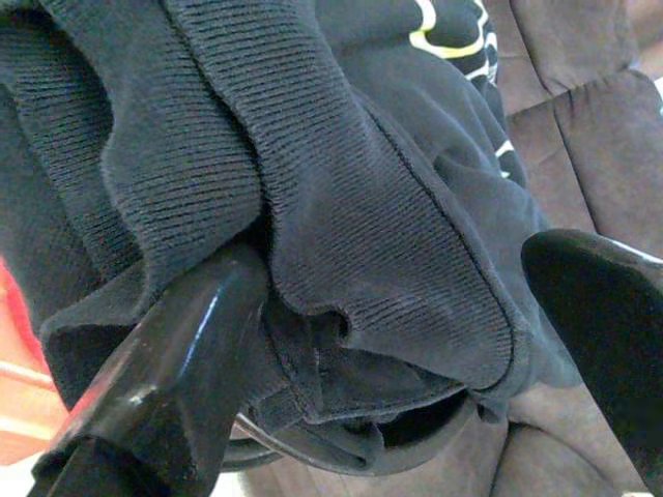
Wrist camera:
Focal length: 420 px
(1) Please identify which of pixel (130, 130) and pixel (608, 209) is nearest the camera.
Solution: pixel (130, 130)
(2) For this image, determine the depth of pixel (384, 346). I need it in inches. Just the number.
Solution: 4.2
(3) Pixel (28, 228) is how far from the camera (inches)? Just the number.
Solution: 3.9
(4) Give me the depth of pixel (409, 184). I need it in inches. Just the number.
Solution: 4.2
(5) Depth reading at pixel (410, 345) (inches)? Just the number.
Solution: 4.2
